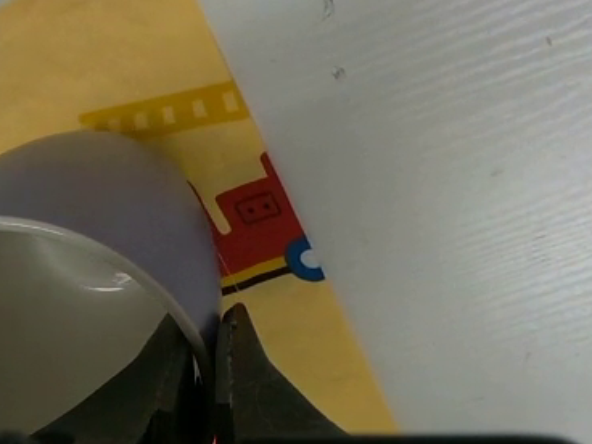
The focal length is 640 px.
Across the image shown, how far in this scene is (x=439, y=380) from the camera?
0.247 m

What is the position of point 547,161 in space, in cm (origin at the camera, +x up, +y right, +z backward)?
(1.9, 8.0, -21.1)

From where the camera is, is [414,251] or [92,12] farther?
[414,251]

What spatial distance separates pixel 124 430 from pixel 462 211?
0.546 feet

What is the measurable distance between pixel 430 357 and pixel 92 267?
129 millimetres

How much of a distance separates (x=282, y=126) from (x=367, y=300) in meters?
0.071

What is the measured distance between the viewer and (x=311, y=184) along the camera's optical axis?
22.0 cm

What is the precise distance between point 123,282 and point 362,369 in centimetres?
10.2

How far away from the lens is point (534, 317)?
0.765 feet

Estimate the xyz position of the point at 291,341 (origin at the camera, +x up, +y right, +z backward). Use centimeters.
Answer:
(-4.6, -0.2, -24.6)

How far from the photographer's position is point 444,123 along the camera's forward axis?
209mm

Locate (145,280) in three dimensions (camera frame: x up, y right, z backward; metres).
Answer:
(-0.010, -0.027, -0.112)

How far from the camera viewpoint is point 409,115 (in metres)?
0.209

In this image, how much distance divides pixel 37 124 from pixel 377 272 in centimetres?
13.2

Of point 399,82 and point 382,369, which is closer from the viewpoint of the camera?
point 399,82

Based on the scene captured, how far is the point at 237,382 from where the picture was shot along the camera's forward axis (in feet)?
0.309

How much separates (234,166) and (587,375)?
0.150 m

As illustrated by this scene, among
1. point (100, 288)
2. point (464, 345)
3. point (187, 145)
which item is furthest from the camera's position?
point (464, 345)

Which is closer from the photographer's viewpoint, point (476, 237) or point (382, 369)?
point (476, 237)

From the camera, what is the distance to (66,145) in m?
0.170

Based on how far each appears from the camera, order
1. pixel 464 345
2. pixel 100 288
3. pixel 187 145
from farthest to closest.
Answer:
pixel 464 345 > pixel 187 145 > pixel 100 288

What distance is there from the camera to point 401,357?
24.4cm

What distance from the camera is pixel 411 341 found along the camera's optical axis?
0.792 ft
